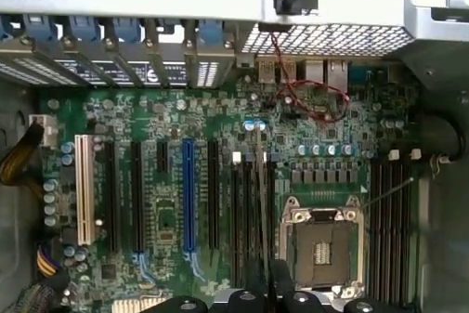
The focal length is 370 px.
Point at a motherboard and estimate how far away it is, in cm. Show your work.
Pixel: (162, 177)
Edges: (45, 214), (369, 187)
Apparent span = √((369 − 45)² + (214 − 187)²) = 325 px
Actual span ≈ 27.4 cm
Distance from the camera = focal length × actual span / apparent span = 370 × 27.4 / 325 = 31.2 cm
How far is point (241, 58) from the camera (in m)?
0.279
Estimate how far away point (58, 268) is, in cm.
25.5
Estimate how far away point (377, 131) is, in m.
0.327
